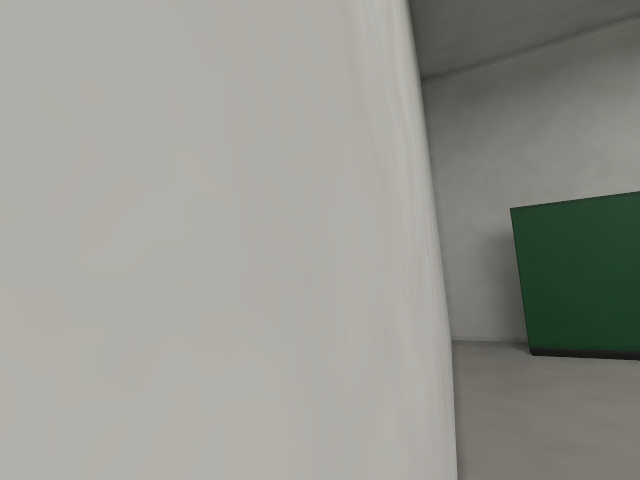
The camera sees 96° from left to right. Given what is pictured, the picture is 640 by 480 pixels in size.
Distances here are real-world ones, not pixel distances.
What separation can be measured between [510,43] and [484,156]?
1105 mm

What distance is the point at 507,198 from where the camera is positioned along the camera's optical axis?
117.93 inches

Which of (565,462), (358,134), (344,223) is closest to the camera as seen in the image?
(344,223)

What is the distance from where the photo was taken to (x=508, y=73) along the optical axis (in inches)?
119.44

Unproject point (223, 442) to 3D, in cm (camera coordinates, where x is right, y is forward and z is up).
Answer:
(-2.8, 8.4, -5.9)

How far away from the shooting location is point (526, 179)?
9.627 feet

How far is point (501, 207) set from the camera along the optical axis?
3014mm

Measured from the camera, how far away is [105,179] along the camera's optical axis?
0.06 m

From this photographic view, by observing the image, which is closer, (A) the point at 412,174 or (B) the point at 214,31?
(B) the point at 214,31

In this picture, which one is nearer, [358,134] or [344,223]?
[344,223]

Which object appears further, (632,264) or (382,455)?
(632,264)

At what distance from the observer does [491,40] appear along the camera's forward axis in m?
2.82

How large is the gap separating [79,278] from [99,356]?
0.02 m

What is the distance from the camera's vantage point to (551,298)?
99.78 inches

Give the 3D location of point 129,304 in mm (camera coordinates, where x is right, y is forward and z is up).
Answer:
(-42, 64, -14)

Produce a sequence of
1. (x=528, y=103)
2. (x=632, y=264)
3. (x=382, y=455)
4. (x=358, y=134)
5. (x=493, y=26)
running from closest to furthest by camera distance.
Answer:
(x=382, y=455), (x=358, y=134), (x=632, y=264), (x=493, y=26), (x=528, y=103)

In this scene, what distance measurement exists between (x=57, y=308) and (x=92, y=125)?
0.04 metres

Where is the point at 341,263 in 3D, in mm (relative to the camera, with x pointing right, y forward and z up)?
(14, 193, -16)

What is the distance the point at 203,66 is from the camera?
0.09 meters

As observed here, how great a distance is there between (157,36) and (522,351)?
3.38 meters

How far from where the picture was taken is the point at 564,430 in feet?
4.87

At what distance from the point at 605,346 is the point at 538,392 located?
1057 millimetres

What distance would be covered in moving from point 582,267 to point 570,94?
1716 mm
